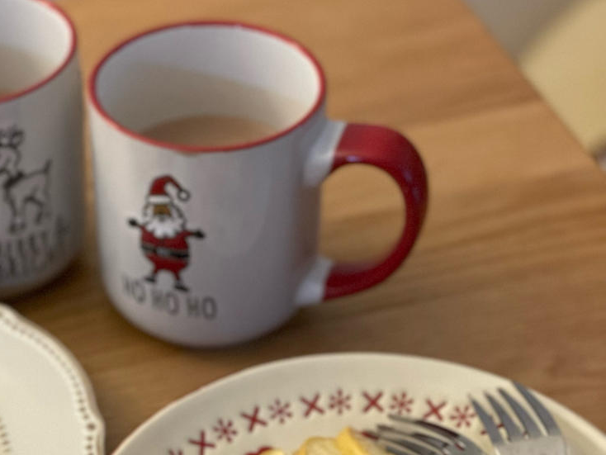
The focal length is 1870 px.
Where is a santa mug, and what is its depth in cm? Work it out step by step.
Position in the image: (227, 181)
Endpoints: (168, 26), (279, 324)
Span in the image = sqrt((279 - 168)^2 + (324 - 26)^2) = 318 px
True span ≈ 12.0 cm
Depth = focal length * true span / span in the image = 1870 * 12.0 / 318 = 70.6 cm
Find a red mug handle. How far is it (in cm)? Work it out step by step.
Position in the image: (409, 186)
Endpoints: (366, 289), (387, 127)
Span in the image = sqrt((387 - 366)^2 + (289 - 127)^2) = 163 px
True span ≈ 6.0 cm
Depth = focal length * true span / span in the image = 1870 * 6.0 / 163 = 68.8 cm
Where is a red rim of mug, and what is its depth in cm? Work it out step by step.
Position in the image: (208, 149)
Endpoints: (87, 89), (324, 82)
Span in the image = sqrt((324 - 87)^2 + (89 - 82)^2) = 237 px
True span ≈ 8.8 cm
Depth = focal length * true span / span in the image = 1870 * 8.8 / 237 = 69.4 cm
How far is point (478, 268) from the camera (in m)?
0.768
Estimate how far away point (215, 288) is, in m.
0.706
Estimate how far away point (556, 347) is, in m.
0.727
